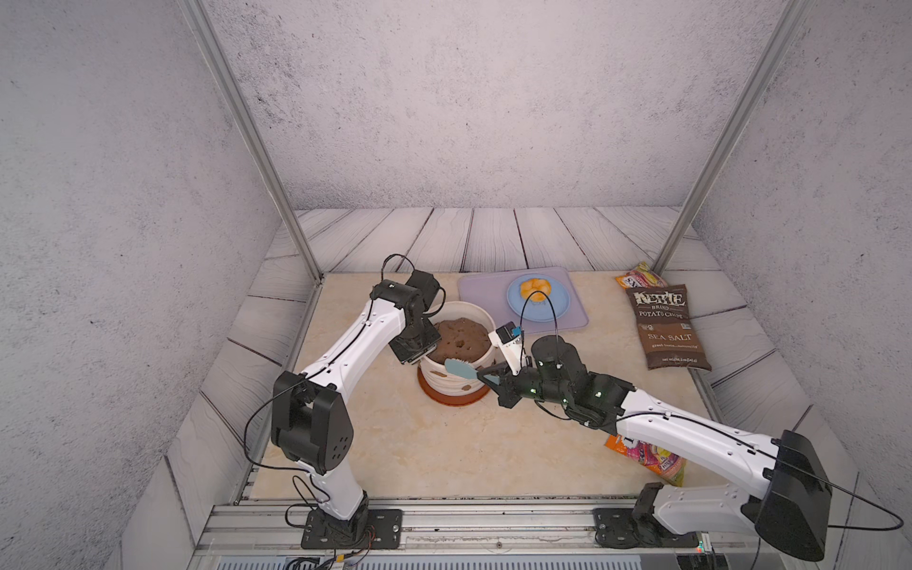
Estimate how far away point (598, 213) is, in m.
1.093
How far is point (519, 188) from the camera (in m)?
1.029
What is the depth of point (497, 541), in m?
0.735
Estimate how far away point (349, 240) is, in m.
1.169
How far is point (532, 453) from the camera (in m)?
0.849
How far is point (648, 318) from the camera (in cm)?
107.7
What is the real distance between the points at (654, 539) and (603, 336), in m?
0.537
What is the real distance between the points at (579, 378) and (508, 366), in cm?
13.1
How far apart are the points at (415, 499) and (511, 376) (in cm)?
40.3
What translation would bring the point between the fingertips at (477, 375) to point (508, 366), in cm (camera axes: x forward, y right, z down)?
-7.8, 5.5, -3.2
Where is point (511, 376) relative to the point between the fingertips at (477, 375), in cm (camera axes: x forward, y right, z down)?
-8.4, 6.1, -1.4
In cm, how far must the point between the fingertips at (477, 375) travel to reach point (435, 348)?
10.9
